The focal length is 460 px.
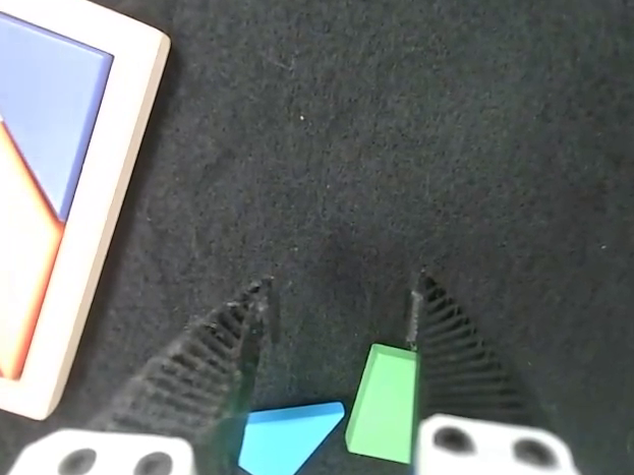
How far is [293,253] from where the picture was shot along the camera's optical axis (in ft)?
0.47

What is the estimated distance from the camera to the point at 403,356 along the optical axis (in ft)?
0.47

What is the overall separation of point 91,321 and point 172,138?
6.3 centimetres

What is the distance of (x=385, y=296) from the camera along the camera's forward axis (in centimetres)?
14.6

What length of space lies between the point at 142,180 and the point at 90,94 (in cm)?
2.7

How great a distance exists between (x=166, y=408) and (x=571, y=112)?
0.14 meters

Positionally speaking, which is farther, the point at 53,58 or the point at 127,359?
the point at 127,359

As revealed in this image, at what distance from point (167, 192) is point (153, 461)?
8.3 centimetres

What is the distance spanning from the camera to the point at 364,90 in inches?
5.32

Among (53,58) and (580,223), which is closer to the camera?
(53,58)

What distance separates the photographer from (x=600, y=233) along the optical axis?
0.15 metres

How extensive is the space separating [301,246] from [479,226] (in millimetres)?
55

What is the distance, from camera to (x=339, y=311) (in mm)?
146

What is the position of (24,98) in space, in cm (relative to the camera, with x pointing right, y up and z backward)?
(-8.0, 3.8, -12.5)

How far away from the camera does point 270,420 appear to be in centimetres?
14.3

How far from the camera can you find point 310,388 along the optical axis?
15.1 cm

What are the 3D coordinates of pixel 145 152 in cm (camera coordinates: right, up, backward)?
(-5.1, 2.5, -13.6)

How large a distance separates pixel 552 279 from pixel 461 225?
0.113 feet

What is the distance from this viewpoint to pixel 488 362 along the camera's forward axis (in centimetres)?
10.0

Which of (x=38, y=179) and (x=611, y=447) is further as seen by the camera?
(x=611, y=447)

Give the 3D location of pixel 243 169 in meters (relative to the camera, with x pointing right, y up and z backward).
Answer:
(-0.022, 0.020, -0.138)
